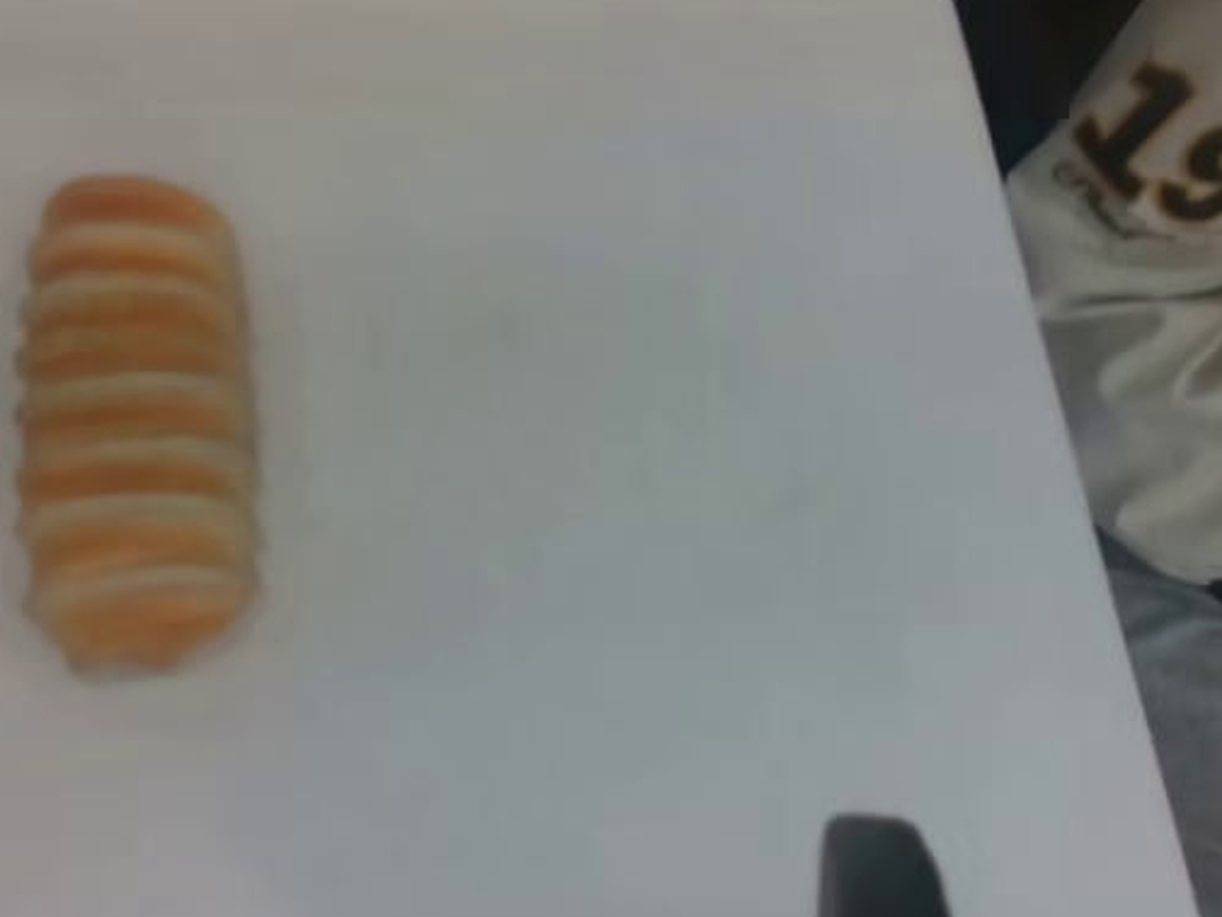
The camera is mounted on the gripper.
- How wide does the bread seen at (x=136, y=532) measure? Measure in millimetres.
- about 62 millimeters
